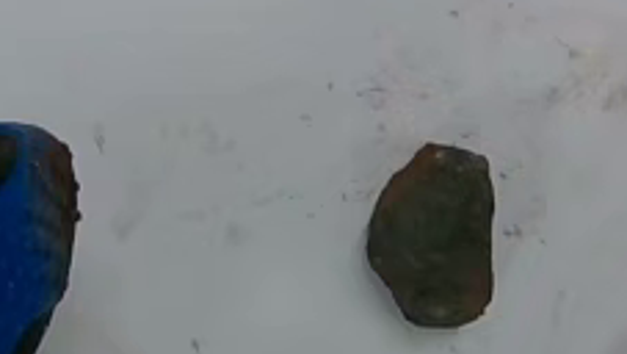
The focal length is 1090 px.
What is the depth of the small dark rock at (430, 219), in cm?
17.4
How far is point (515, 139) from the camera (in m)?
0.18
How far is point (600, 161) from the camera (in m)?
0.18
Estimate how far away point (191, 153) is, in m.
0.17
